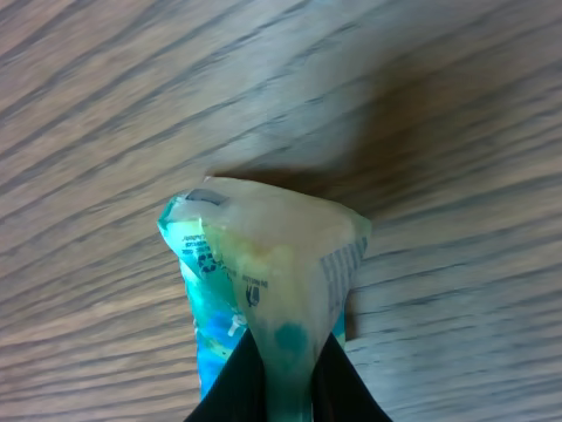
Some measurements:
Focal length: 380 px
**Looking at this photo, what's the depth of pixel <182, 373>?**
The depth is 14.5cm.

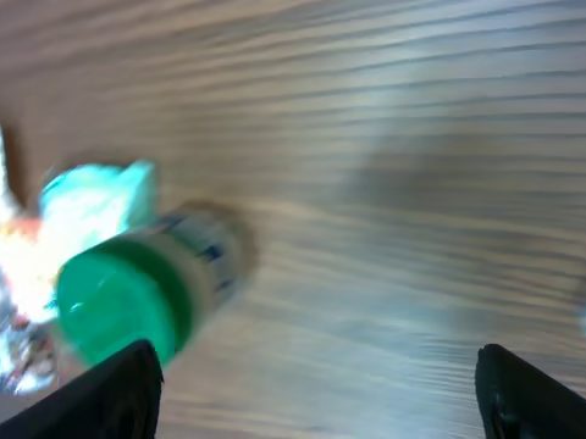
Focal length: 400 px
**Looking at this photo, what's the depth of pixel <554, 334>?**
The depth is 19.6cm.

